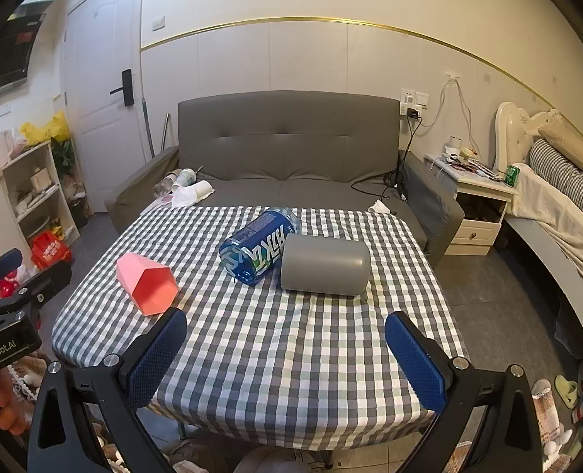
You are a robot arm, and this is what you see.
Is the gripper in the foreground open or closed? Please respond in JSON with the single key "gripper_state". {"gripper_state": "open"}
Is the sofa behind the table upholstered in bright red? No, the sofa behind the table is dark grey rather than bright red.
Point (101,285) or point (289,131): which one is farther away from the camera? Point (289,131).
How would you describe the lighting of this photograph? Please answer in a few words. Bright and fairly even
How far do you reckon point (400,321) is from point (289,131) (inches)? ~44.3 in.
